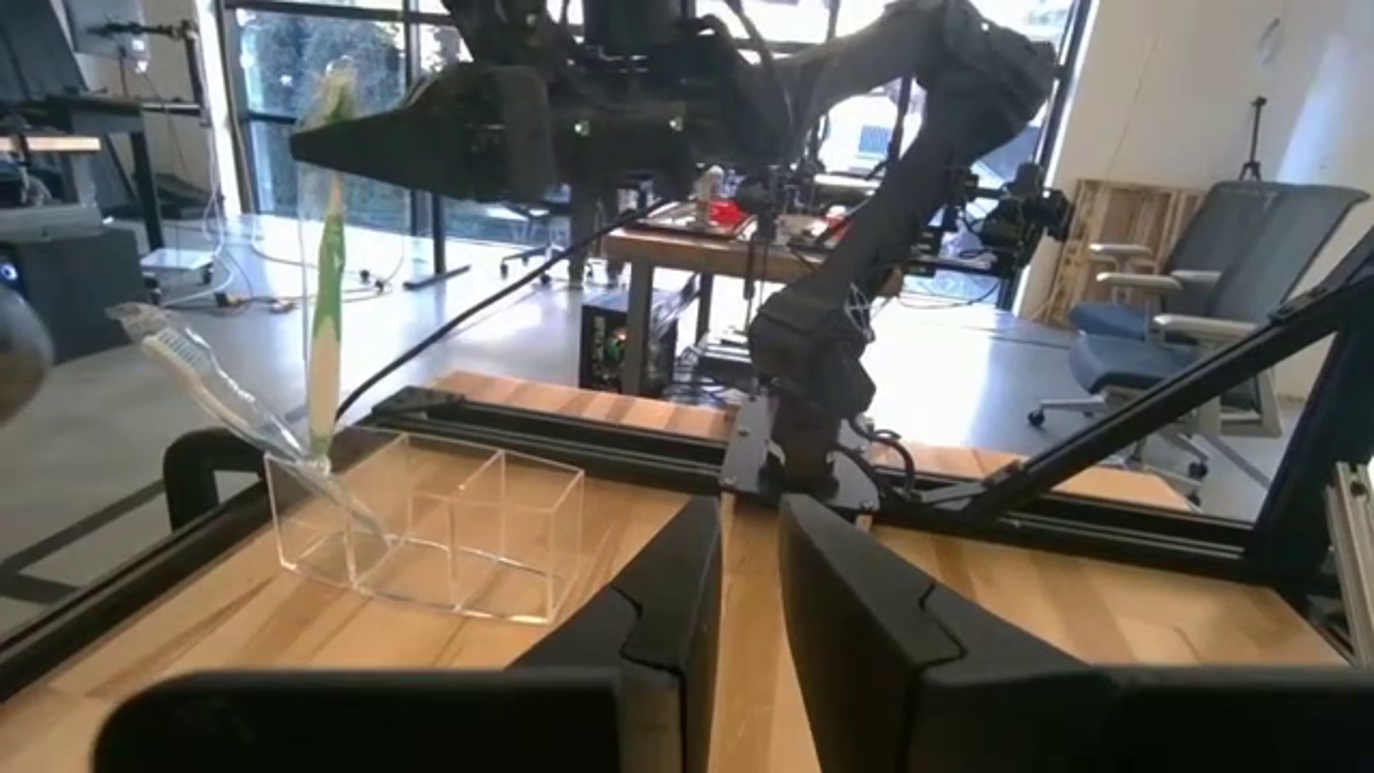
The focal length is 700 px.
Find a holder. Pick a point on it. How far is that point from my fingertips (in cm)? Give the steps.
Where the fingertips would meet: pixel (756, 514), depth ≈ 11.0 cm
Holder: pixel (432, 490), depth ≈ 53.6 cm
Forward = object depth − fingertip depth = 53.6 − 11.0 = 42.6 cm
Right of the fingertips ≈ -21.0 cm
Down from the fingertips ≈ 5.6 cm
Distance = √(forward² + right² + down²) = √(42.6² + (-21.0)² + 5.6²) = 47.8 cm
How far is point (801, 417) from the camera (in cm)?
54.5
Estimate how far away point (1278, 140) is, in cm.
361.2
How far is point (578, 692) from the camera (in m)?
0.04
